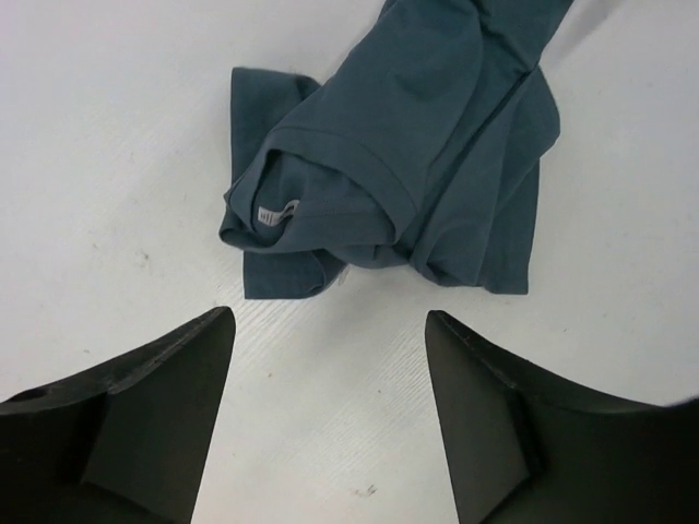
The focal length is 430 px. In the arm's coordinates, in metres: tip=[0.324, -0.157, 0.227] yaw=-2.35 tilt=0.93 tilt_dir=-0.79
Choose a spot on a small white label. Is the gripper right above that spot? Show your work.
Small white label: pixel (268, 217)
Spot straight below the gripper: (337, 300)
Offset right in the picture: about -0.049 m
Offset up in the picture: about 0.060 m
Picture right, in the arm's axes = (cos(yaw), sin(yaw)) = (cos(-2.35), sin(-2.35)) = (-0.703, -0.711)
Picture up, in the arm's axes = (-sin(yaw), cos(yaw)) = (0.711, -0.703)
Move = offset right * picture right + offset up * picture up = -0.049 * (-0.703, -0.711) + 0.060 * (0.711, -0.703) = (0.077, -0.007) m
Goal = tip + move = (0.324, -0.157) + (0.077, -0.007) = (0.401, -0.164) m
Length of the move = sqrt(0.077^2 + (-0.007)^2) = 0.077 m
Lined up (within 0.02 m)? 0.077 >= 0.02, so no
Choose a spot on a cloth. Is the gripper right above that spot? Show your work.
Cloth: pixel (397, 163)
Spot straight below the gripper: (337, 300)
Offset right in the picture: about 0.040 m
Offset up in the picture: about 0.093 m
Picture right, in the arm's axes = (cos(yaw), sin(yaw)) = (cos(-2.35), sin(-2.35)) = (-0.703, -0.711)
Picture up, in the arm's axes = (-sin(yaw), cos(yaw)) = (0.711, -0.703)
Move = offset right * picture right + offset up * picture up = 0.040 * (-0.703, -0.711) + 0.093 * (0.711, -0.703) = (0.038, -0.094) m
Goal = tip + move = (0.324, -0.157) + (0.038, -0.094) = (0.362, -0.251) m
Length of the move = sqrt(0.038^2 + (-0.094)^2) = 0.101 m
Lined up (within 0.02 m)? 0.101 >= 0.02, so no
